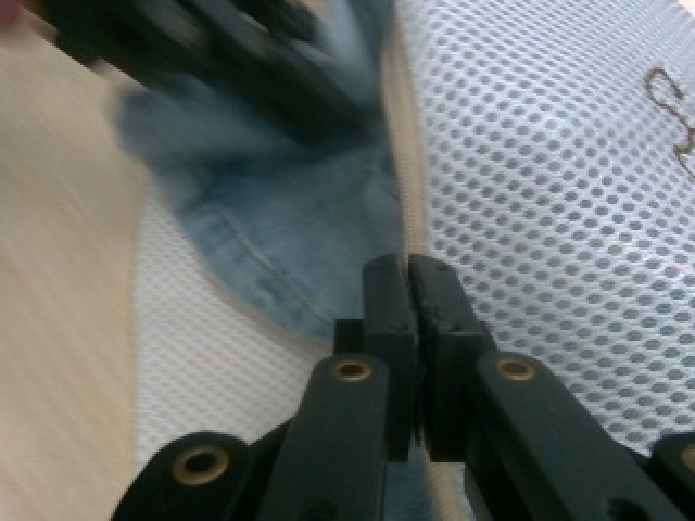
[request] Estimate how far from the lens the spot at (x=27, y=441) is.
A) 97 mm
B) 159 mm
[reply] B
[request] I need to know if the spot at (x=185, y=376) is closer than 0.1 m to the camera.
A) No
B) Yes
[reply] A
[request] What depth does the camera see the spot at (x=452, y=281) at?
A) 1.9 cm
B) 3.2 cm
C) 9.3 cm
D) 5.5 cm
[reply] C
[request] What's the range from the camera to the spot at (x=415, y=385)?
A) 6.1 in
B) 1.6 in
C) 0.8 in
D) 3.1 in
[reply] D
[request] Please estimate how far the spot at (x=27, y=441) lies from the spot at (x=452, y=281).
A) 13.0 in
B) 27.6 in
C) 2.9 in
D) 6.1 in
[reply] D
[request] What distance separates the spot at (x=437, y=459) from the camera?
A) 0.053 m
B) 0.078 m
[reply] B
